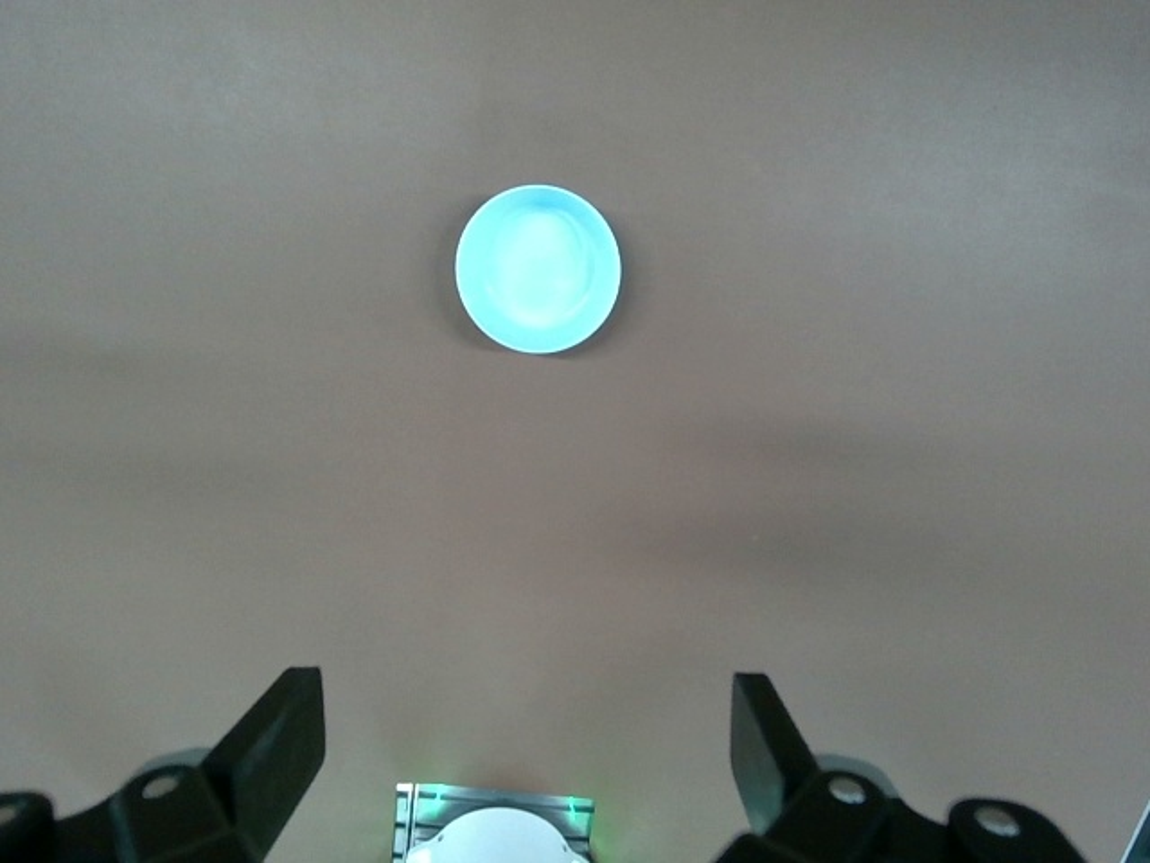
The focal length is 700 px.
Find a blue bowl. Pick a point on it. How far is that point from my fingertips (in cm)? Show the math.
Where the fingertips would meet: at (533, 687), depth ≈ 16.4 cm
Blue bowl: at (536, 259), depth ≈ 54.6 cm
Forward = object depth - fingertip depth = 54.6 - 16.4 = 38.2 cm
Right of the fingertips ≈ -2.3 cm
Down from the fingertips ≈ -19.7 cm
Total distance = √(forward² + right² + down²) = √(38.2² + (-2.3)² + (-19.7)²) = 43.0 cm
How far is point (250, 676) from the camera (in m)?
0.642
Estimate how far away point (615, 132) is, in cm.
52.4
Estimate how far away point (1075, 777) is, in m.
0.708
